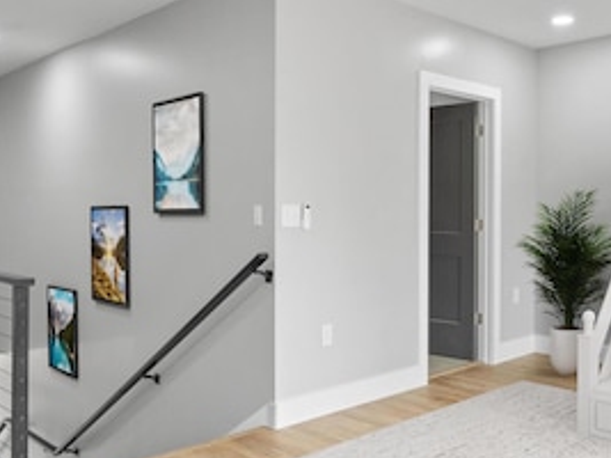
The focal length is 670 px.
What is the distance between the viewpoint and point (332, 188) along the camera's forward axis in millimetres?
4020

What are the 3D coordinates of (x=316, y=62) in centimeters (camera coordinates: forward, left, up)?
(393, -9, 96)

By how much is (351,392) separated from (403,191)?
1.33 meters

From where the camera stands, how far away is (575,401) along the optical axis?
3.94m

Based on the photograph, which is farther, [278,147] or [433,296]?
[433,296]

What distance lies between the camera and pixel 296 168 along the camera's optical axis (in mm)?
3850

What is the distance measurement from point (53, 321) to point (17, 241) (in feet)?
3.76

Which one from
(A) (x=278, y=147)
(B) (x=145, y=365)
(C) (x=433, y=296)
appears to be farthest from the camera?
(C) (x=433, y=296)

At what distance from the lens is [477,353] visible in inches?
202

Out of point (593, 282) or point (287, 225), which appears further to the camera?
point (593, 282)

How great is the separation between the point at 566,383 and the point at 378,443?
5.61 ft

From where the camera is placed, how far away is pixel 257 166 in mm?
3905

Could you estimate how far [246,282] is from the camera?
3.99 meters

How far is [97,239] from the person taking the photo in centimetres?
548

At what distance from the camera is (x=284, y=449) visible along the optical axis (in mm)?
3439

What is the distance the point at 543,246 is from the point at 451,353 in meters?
1.14

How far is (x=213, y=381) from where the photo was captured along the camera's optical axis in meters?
4.27

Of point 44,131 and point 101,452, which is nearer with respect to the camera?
point 101,452

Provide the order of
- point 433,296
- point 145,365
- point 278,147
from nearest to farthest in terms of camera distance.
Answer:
point 278,147, point 145,365, point 433,296

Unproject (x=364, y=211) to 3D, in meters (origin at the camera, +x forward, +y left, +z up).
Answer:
(4.18, -0.39, 0.11)

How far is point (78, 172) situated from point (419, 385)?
3.26 metres

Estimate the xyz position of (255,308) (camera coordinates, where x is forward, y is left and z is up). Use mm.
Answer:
(3927, 261, -450)

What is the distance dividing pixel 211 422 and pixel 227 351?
480mm
